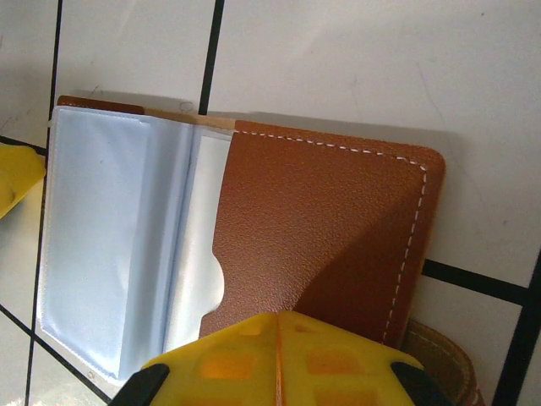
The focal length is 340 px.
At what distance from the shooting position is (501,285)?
2.81 inches

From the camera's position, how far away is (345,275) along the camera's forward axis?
0.269ft

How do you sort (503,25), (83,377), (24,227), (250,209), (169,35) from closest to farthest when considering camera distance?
(503,25), (250,209), (169,35), (83,377), (24,227)

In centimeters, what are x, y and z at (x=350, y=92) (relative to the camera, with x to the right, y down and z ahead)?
(2.1, -3.0, 8.7)

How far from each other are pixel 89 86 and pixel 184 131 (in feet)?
0.231

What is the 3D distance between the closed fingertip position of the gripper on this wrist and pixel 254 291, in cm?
1.3

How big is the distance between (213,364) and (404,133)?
0.068 metres

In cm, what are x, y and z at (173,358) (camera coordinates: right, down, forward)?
(-1.9, 3.0, 6.6)

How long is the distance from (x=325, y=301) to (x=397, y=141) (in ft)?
0.144

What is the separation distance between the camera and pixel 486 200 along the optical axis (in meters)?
0.072

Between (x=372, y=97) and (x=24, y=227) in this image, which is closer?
(x=372, y=97)

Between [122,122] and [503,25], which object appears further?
[122,122]

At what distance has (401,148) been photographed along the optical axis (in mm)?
76

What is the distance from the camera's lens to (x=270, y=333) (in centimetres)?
7.6

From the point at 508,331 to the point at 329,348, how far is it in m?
0.039

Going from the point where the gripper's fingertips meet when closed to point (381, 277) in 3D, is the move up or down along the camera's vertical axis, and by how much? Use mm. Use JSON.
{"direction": "up", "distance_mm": 18}

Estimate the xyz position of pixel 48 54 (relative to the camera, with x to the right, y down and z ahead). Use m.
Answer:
(-0.109, -0.075, 0.163)

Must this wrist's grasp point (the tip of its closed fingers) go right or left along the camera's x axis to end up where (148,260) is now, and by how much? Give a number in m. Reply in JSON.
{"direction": "left", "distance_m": 0.043}

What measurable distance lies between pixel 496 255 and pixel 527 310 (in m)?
0.012

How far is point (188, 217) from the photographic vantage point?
114mm

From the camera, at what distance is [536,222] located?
6.8cm

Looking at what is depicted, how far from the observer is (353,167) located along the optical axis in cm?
8.0

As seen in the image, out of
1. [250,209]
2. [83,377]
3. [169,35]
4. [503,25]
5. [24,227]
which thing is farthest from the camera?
[24,227]

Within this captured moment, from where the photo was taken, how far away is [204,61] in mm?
112

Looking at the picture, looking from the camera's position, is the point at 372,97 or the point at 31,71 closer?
the point at 372,97

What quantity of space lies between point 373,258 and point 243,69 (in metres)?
0.069

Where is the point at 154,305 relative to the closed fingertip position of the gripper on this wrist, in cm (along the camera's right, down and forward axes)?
(-4.3, 0.0, 2.3)
